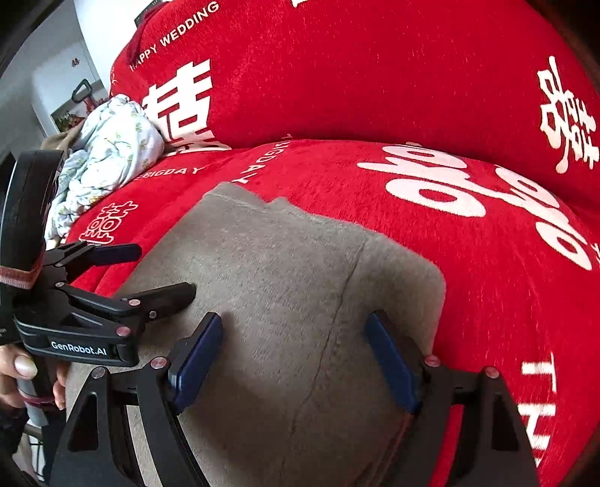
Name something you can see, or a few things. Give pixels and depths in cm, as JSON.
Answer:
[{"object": "grey garment", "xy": [300, 292], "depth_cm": 12.2}, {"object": "crumpled white floral cloth", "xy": [109, 157], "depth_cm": 46.7}, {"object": "sofa backrest", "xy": [356, 75], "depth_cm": 26.3}]

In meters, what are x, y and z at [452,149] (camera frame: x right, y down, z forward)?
(0.260, -0.175, 0.285)

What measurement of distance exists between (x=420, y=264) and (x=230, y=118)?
0.483 metres

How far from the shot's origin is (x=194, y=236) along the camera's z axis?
0.567ft

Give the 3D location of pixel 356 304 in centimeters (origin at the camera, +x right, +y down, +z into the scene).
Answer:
(3.1, 2.4, 11.1)

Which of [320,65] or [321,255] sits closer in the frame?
[321,255]

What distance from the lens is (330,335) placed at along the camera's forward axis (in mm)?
104

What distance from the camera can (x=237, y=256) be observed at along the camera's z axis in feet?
0.490

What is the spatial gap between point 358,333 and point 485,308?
103mm

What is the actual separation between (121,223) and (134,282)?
0.320 meters

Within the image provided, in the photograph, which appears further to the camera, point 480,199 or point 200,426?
point 480,199

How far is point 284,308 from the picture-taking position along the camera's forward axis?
0.119 m

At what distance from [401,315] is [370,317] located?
0.016 m

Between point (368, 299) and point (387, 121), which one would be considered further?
point (387, 121)

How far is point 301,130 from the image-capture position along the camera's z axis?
0.396m

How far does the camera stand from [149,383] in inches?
2.33

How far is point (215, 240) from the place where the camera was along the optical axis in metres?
0.164

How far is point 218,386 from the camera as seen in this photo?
96mm
